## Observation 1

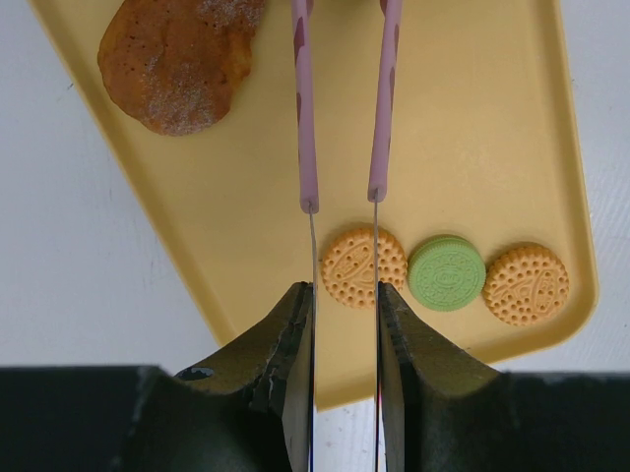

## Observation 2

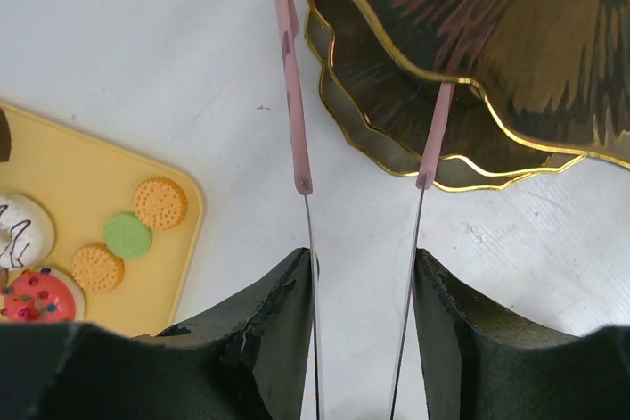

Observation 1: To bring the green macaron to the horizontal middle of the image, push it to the left.
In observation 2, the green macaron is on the left.
